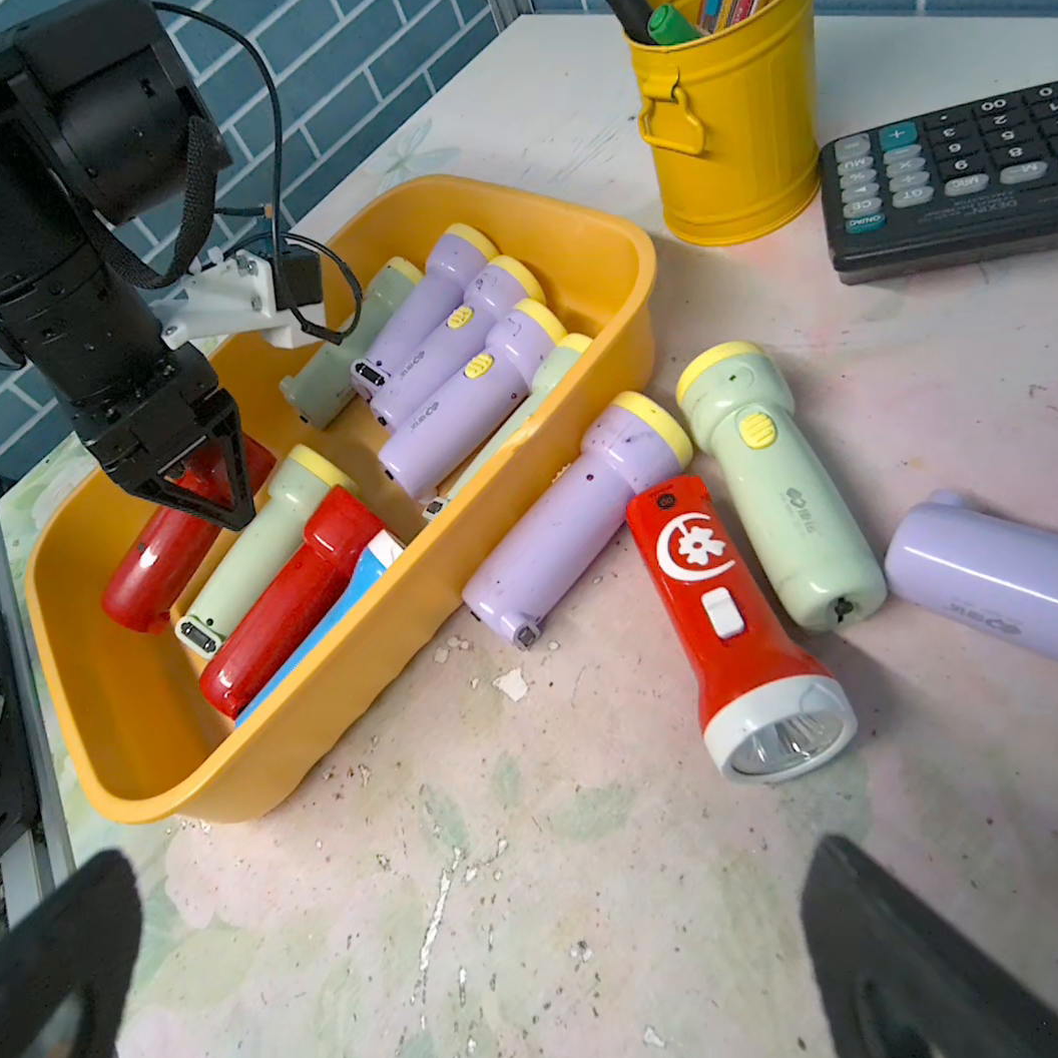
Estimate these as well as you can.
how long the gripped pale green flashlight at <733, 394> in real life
122 mm
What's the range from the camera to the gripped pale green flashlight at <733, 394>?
296 mm
